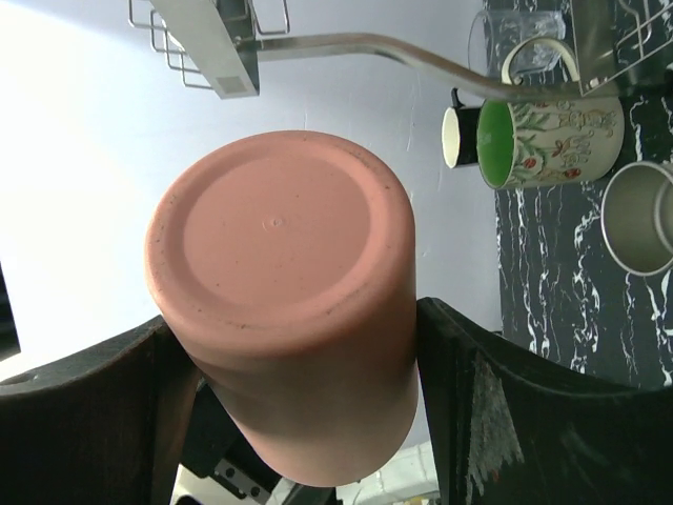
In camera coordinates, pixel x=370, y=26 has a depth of 727mm.
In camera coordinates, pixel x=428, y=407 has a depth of 127mm.
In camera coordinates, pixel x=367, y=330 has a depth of 88mm.
